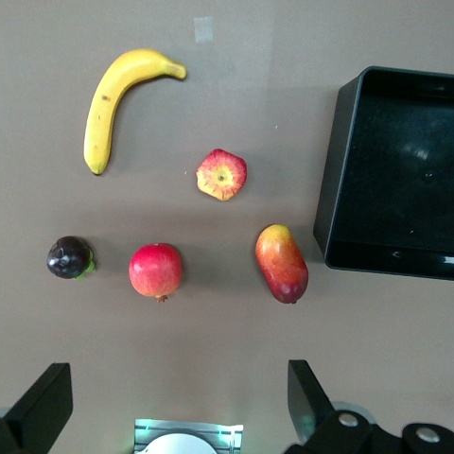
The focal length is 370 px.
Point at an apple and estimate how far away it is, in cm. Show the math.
Location: (222, 175)
Edges: (200, 164), (242, 186)
Size in the image = sqrt((242 - 200)^2 + (186 - 164)^2) = 47 px
Physical size: about 6.2 cm
Depth = focal length * physical size / size in the image = 370 * 6.2 / 47 = 48.8 cm
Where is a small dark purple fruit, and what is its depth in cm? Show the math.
Location: (70, 257)
Edges: (47, 260), (93, 255)
Size in the image = sqrt((93 - 47)^2 + (260 - 255)^2) = 46 px
Physical size: about 6.5 cm
Depth = focal length * physical size / size in the image = 370 * 6.5 / 46 = 52.3 cm
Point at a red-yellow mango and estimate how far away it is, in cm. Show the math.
Location: (281, 263)
Edges: (264, 228), (299, 298)
Size in the image = sqrt((299 - 264)^2 + (298 - 228)^2) = 78 px
Physical size: about 11.3 cm
Depth = focal length * physical size / size in the image = 370 * 11.3 / 78 = 53.6 cm
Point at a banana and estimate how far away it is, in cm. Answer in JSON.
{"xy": [110, 104], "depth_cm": 47.9}
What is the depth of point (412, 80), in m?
0.427
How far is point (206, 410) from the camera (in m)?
0.647
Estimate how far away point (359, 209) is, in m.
0.542
